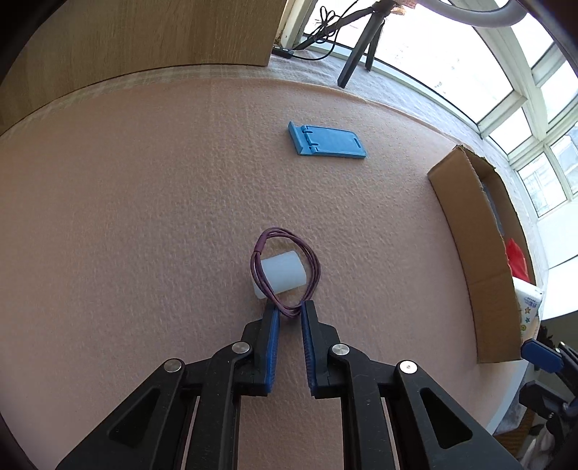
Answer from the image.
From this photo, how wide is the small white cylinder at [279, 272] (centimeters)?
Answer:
I'd say 2 cm.
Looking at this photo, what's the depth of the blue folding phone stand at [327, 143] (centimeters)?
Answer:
It's 19 cm away.
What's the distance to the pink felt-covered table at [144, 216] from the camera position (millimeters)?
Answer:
119 mm, roughly.
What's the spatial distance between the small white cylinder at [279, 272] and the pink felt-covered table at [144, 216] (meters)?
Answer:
roughly 0.09 m
